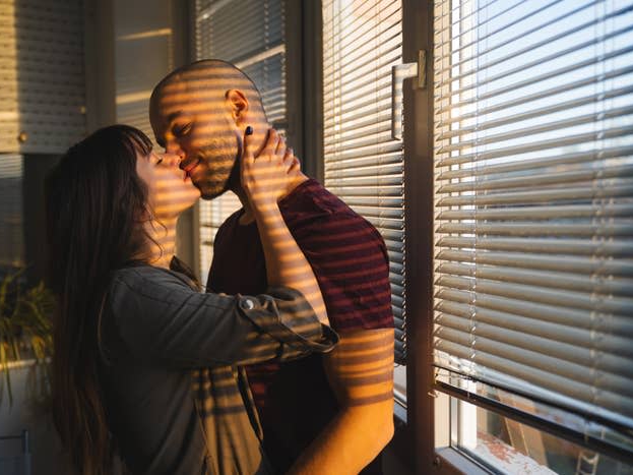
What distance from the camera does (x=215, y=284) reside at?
1468mm

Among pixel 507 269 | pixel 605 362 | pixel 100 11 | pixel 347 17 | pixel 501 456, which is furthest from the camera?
pixel 100 11

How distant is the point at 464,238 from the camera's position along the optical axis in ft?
4.32

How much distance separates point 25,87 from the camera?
3.44 m

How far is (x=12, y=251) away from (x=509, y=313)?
126 inches

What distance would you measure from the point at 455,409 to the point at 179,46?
2.47 meters

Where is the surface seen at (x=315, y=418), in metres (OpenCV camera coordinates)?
(0.00, 0.35, 1.24)

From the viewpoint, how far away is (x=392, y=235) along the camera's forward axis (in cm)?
163

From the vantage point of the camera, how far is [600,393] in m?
0.98

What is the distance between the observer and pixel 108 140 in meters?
1.20

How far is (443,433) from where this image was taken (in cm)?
150

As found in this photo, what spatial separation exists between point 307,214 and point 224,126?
0.28 meters

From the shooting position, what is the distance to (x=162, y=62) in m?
3.27

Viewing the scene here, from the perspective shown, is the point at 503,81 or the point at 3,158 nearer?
the point at 503,81

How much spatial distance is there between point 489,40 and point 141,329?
854 millimetres

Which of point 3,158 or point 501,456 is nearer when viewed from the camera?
point 501,456

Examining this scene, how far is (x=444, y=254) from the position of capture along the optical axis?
138cm

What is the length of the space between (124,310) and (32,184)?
2.94 m

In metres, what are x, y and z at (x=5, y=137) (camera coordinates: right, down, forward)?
(-1.64, -0.53, 3.41)

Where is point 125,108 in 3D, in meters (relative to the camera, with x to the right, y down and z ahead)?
(-0.95, -0.64, 3.21)

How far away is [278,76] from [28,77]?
1812mm

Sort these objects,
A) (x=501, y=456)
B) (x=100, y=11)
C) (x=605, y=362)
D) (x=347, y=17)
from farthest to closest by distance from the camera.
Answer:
(x=100, y=11) > (x=347, y=17) > (x=501, y=456) > (x=605, y=362)

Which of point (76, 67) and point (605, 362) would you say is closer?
point (605, 362)
